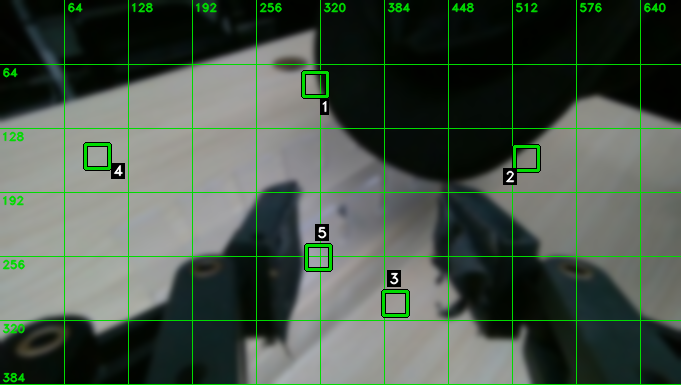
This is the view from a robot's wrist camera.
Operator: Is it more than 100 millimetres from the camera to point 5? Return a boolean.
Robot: True
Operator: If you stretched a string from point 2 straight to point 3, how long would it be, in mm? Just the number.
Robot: 229
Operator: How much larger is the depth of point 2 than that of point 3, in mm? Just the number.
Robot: 125
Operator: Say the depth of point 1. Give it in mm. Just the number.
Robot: 464
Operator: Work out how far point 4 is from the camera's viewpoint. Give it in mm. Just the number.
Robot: 339
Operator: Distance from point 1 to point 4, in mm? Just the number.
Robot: 264
